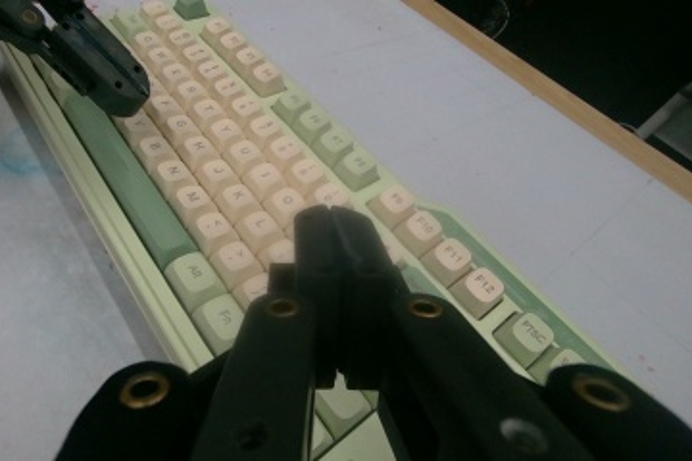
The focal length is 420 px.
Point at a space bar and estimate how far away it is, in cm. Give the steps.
Pixel: (152, 218)
Endpoints: (110, 187), (140, 167)
Apparent span = sqrt((140 - 110)^2 + (187 - 167)^2) = 36 px
Physical span: about 1.7 cm
Distance from the camera = focal length * physical span / apparent span = 420 * 1.7 / 36 = 19.8 cm
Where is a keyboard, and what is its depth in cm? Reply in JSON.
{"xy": [195, 175], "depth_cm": 20.9}
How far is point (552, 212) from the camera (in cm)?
28.8
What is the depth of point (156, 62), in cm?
25.0
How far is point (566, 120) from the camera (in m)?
0.369
